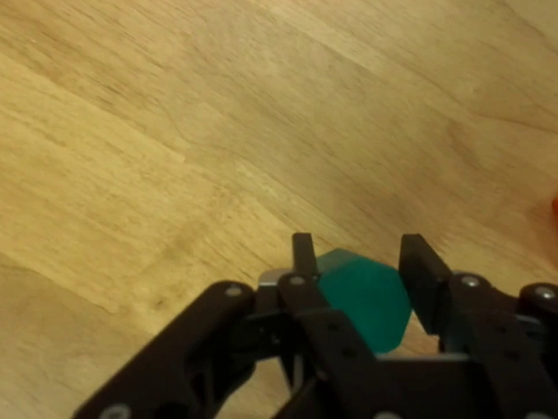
Query: What's the length of the vector from the surface at (525, 38) to the green block located at (367, 296)?
Result: 0.146 m
Query: What's the length of the vector from the surface at (171, 165) to the surface at (546, 290)?
Result: 0.149 m
Query: What's the length of the vector from the surface at (351, 88) to the surface at (379, 214)?
Result: 0.059 m
Query: What's the length of the vector from the surface at (484, 235) to the surface at (499, 209)?
Result: 0.014 m
Query: Between the surface at (499, 209) and the green block located at (367, 296), which is further from where the shot was taken?
Result: the surface at (499, 209)
